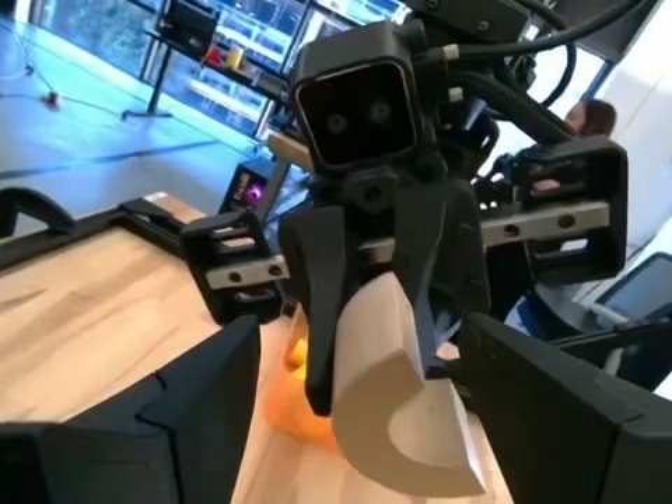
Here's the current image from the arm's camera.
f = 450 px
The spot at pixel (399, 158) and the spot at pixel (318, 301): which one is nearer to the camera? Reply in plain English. Of the spot at pixel (318, 301) and the spot at pixel (399, 158), the one nearer the lens is the spot at pixel (318, 301).
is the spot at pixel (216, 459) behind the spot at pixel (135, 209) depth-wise Nope.
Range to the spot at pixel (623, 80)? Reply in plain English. The camera sees the spot at pixel (623, 80) at a depth of 378.9 cm.
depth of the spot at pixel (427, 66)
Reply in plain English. The estimated depth of the spot at pixel (427, 66) from the camera is 20.1 cm.
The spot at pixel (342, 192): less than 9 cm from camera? Nope.
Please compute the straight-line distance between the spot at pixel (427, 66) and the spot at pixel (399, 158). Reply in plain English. The 3D distance between the spot at pixel (427, 66) and the spot at pixel (399, 158) comes to 4.2 cm.
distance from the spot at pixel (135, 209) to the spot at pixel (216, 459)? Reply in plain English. Measured point to point, the spot at pixel (135, 209) and the spot at pixel (216, 459) are 66.6 cm apart.
